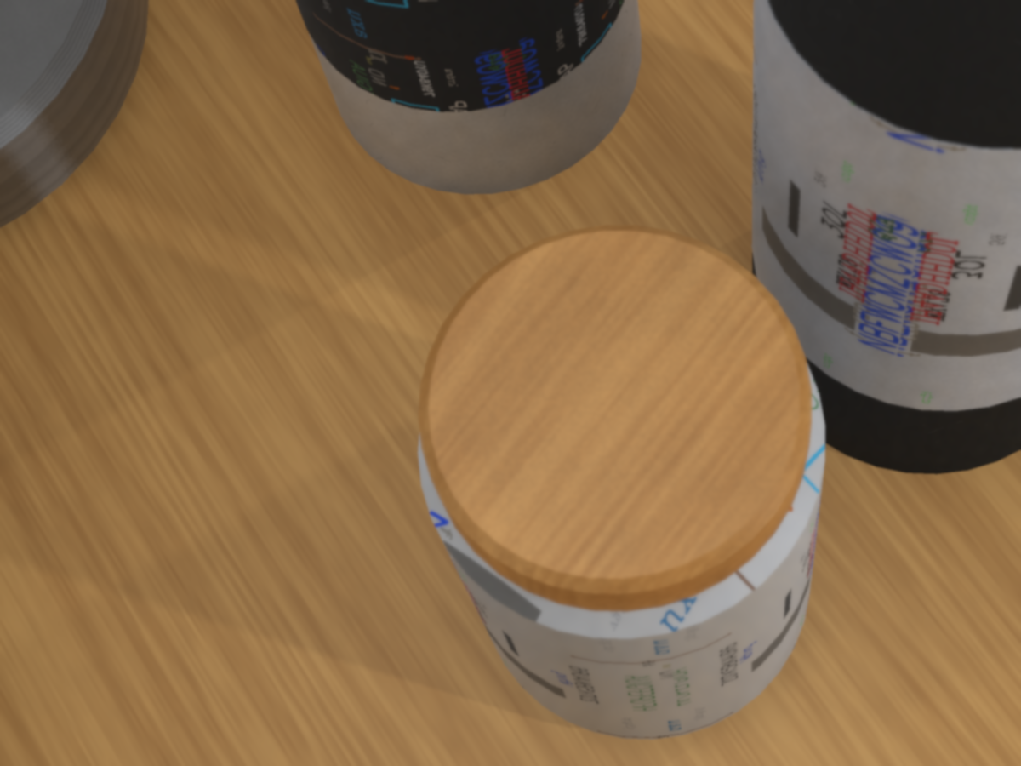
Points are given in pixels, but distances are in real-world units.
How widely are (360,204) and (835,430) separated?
12.6 centimetres

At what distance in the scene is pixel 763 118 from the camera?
1.113 feet

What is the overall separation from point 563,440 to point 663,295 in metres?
0.030

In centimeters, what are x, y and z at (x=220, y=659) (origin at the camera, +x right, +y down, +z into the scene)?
(-6.3, 6.0, 43.1)

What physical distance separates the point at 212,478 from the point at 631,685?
128 mm

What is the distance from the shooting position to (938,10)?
26.1 cm

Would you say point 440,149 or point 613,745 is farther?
point 440,149

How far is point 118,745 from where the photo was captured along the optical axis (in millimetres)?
427

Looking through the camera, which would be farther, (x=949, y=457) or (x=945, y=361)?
(x=949, y=457)

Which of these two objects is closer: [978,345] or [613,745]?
[978,345]

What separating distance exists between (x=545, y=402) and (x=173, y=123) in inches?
7.58

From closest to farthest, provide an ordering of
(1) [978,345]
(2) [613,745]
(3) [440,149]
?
(1) [978,345] < (2) [613,745] < (3) [440,149]

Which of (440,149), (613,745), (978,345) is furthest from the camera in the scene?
(440,149)

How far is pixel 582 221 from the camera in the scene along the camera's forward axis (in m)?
0.460

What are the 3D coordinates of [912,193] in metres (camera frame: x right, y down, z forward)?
(0.063, -0.030, 0.310)

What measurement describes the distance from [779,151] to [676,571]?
76 millimetres

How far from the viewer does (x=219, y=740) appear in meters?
0.425

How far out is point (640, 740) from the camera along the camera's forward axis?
41.5 cm

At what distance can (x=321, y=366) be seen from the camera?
1.490 feet

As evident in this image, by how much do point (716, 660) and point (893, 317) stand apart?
70 mm

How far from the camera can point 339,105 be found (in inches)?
18.29

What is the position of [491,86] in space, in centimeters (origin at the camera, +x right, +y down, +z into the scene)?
(-0.4, -6.3, 42.0)

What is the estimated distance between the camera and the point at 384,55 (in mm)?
411
